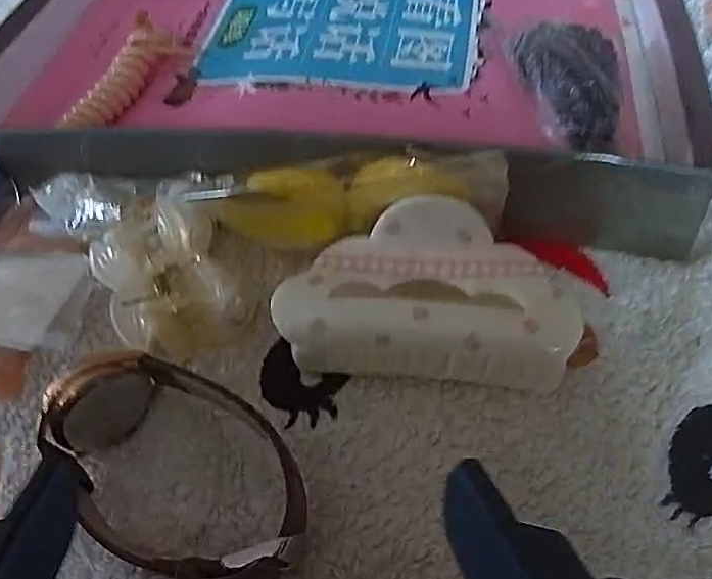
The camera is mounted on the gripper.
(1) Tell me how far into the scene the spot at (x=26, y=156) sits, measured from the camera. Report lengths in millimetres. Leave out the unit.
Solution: 209
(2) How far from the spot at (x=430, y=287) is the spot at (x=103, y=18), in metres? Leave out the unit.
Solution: 0.266
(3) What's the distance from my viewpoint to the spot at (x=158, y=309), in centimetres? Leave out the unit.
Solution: 16.0
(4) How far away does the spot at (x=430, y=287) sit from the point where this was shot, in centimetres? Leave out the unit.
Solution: 15.5
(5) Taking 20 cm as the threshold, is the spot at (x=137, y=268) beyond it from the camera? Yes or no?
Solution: No.
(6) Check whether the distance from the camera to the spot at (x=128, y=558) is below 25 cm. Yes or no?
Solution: Yes.
